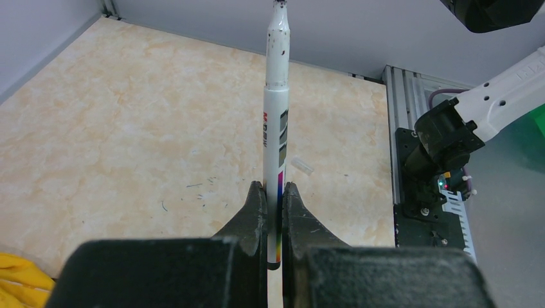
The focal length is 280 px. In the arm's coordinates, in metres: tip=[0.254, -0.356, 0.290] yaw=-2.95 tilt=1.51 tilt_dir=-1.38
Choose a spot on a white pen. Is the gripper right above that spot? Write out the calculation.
White pen: pixel (276, 128)
Spot straight below the gripper: (277, 190)
Error right in the image ≈ -0.004 m
Error up in the image ≈ -0.001 m
Image right, in the arm's axes = (cos(yaw), sin(yaw)) = (cos(-2.95), sin(-2.95)) = (-0.982, -0.190)
Image up, in the arm's axes = (-sin(yaw), cos(yaw)) = (0.190, -0.982)
Move = error right · image right + error up · image up = -0.004 · (-0.982, -0.190) + (-0.001) · (0.190, -0.982) = (0.004, 0.002) m
Target = tip + move = (0.254, -0.356) + (0.004, 0.002) = (0.258, -0.354) m
Distance to move = √(0.004² + 0.002²) = 0.004 m
Lined up (within 0.02 m)? 0.004 < 0.02, so yes
